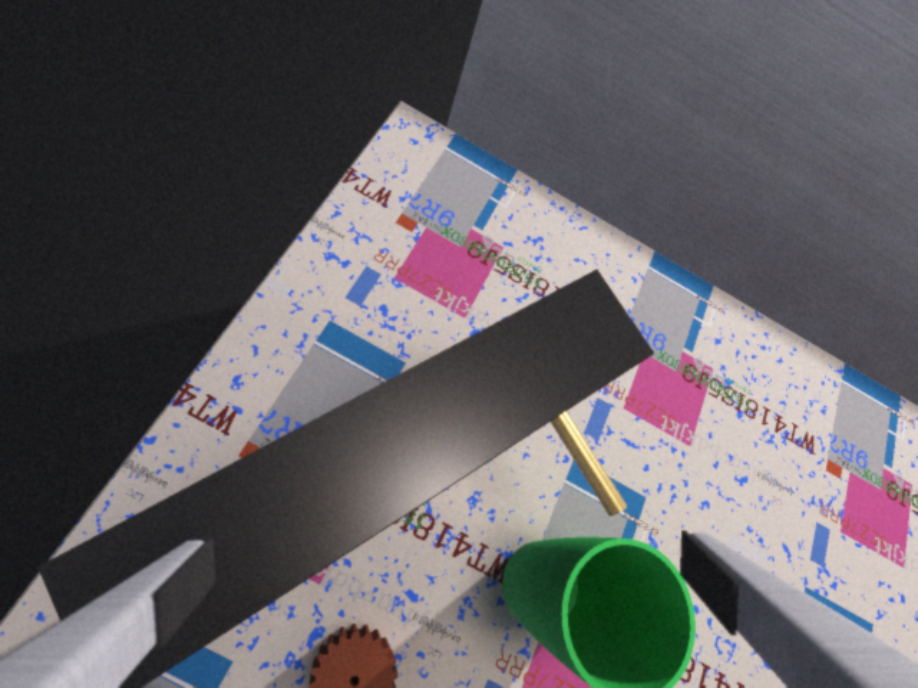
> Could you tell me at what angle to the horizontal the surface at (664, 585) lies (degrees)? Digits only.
89
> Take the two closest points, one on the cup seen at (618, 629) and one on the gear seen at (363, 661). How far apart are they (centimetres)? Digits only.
7.3
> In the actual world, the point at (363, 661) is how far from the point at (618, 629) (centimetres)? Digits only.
14.3
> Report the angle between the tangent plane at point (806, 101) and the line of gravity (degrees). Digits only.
0
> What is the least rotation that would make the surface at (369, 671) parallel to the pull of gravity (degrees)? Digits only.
90
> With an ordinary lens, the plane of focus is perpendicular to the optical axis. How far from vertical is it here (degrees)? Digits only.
68
